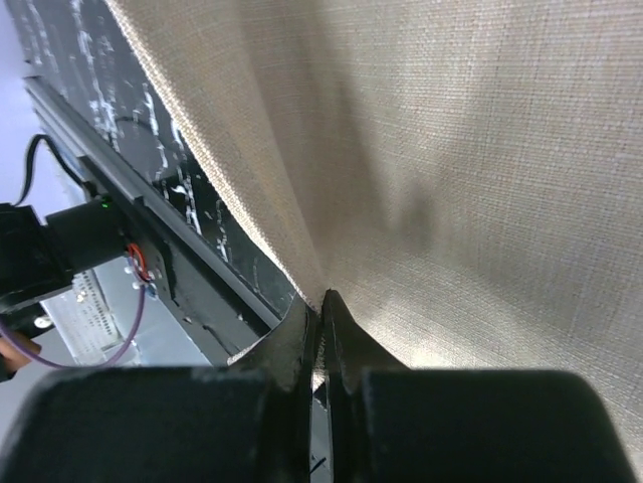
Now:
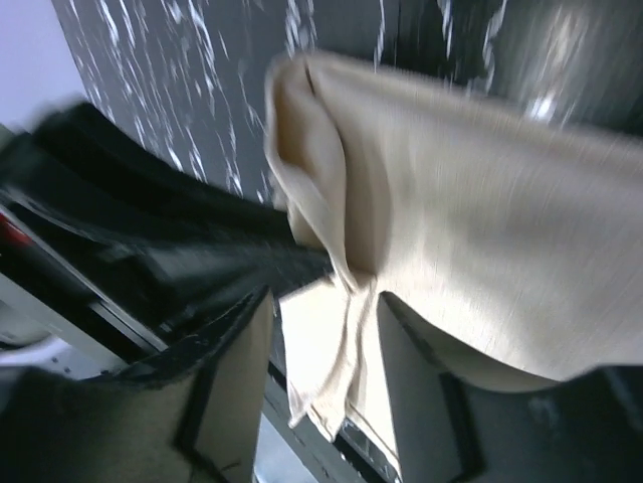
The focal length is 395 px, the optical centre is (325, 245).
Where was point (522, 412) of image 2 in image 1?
on the gripper
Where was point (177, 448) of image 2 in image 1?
on the gripper
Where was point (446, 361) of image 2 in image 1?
on the gripper
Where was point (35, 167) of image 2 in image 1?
moved
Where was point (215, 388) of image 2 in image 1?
on the gripper
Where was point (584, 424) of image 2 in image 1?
on the gripper
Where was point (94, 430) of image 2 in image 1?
on the gripper
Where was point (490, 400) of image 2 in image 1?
on the gripper
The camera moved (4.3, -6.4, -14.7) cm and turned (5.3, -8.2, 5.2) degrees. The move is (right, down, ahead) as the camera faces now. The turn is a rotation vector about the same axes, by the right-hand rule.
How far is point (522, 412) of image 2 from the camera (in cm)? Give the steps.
Match in image 1: it moves with the camera, so can't triangulate
Estimated depth ≈ 4.5 cm
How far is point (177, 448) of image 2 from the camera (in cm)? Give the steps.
Match in image 1: it moves with the camera, so can't triangulate
Estimated depth ≈ 6.1 cm
